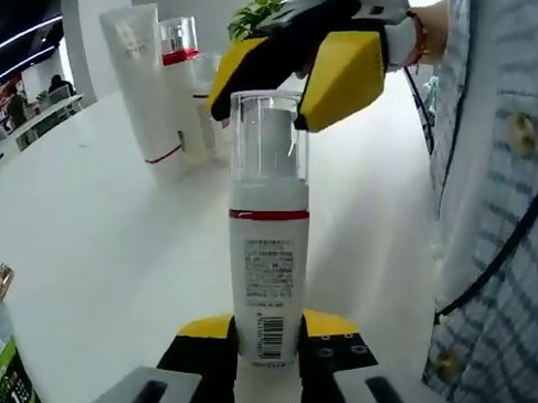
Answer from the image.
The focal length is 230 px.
Q1. 4cm: is the white tube @ <270, 152> wider than that?
A1. No

Q2. How far off is the white tube @ <270, 152> from whoever took this picture (centimeters)?
A2. 7.8

